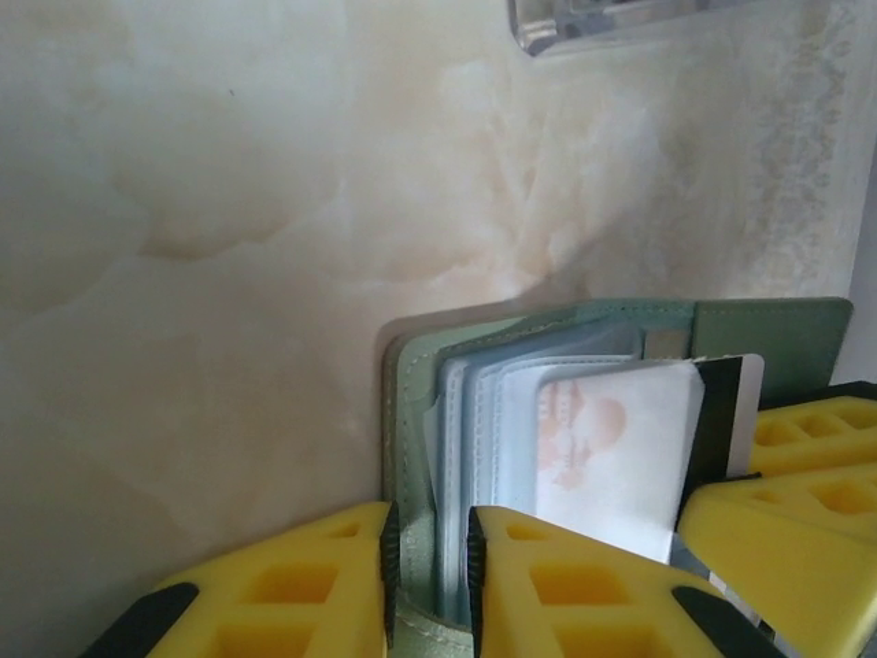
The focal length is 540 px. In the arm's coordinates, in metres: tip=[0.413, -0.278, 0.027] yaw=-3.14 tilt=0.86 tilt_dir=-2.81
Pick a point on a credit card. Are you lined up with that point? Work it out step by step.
Credit card: at (617, 453)
Going straight down, the gripper lands at: (405, 516)
Gap right in the picture: about 0.045 m
Gap up in the picture: about 0.004 m
Picture right, in the arm's axes = (cos(yaw), sin(yaw)) = (cos(-3.14), sin(-3.14)) = (-1.000, -0.002)
Picture up, in the arm's axes = (-sin(yaw), cos(yaw)) = (0.002, -1.000)
Move = gap right * picture right + gap up * picture up = 0.045 * (-1.000, -0.002) + 0.004 * (0.002, -1.000) = (-0.045, -0.004) m
Target = tip + move = (0.413, -0.278) + (-0.045, -0.004) = (0.368, -0.282) m
Length of the move = sqrt((-0.045)^2 + (-0.004)^2) = 0.045 m
Lined up (within 0.02 m)? 0.045 >= 0.02, so no
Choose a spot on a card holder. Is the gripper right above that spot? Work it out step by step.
Card holder: at (768, 343)
Going straight down, the gripper lands at: (405, 516)
Gap right in the picture: about 0.104 m
Gap up in the picture: about 0.021 m
Picture right, in the arm's axes = (cos(yaw), sin(yaw)) = (cos(-3.14), sin(-3.14)) = (-1.000, -0.002)
Picture up, in the arm's axes = (-sin(yaw), cos(yaw)) = (0.002, -1.000)
Move = gap right * picture right + gap up * picture up = 0.104 * (-1.000, -0.002) + 0.021 * (0.002, -1.000) = (-0.104, -0.021) m
Target = tip + move = (0.413, -0.278) + (-0.104, -0.021) = (0.309, -0.299) m
Length of the move = sqrt((-0.104)^2 + (-0.021)^2) = 0.106 m
Lined up (within 0.02 m)? 0.106 >= 0.02, so no
